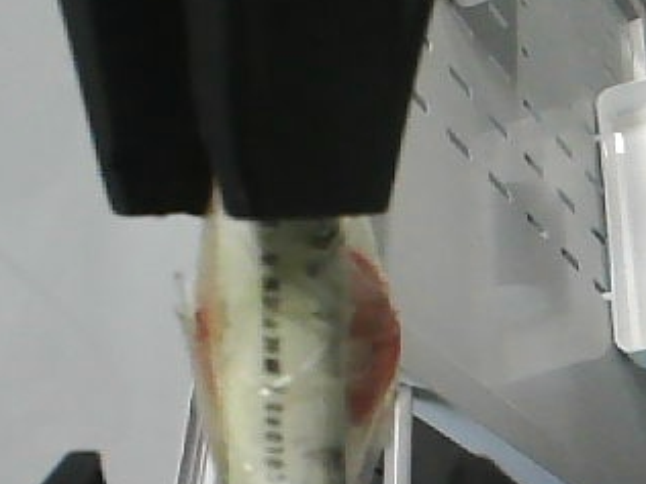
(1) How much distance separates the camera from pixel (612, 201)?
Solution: The camera is 0.638 metres from pixel (612, 201).
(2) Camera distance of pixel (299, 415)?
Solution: Depth: 0.090 metres.
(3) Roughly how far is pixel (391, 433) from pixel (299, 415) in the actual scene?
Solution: Close to 0.282 metres.
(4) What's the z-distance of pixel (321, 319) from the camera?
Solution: Maybe 0.090 metres.
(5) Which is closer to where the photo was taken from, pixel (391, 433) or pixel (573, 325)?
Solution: Pixel (391, 433) is nearer.
